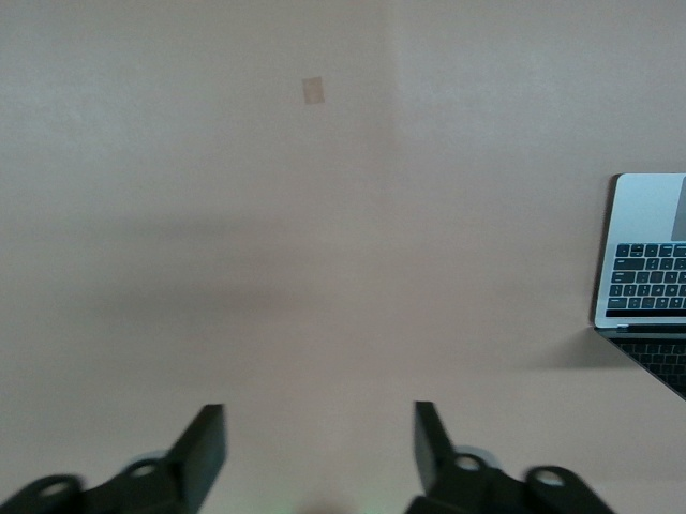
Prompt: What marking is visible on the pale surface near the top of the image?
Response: A small, roughly square mark, slightly darker and browner than its surroundings, is visible there.

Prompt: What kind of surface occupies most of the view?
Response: Most of the view is occupied by a plain, smooth, pale surface.

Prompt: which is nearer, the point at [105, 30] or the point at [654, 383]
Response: The point at [105, 30].

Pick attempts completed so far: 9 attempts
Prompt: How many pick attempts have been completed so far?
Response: A total of 9 pick attempts have been completed so far.

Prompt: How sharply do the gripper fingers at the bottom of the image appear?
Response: The gripper fingers appear somewhat blurred.

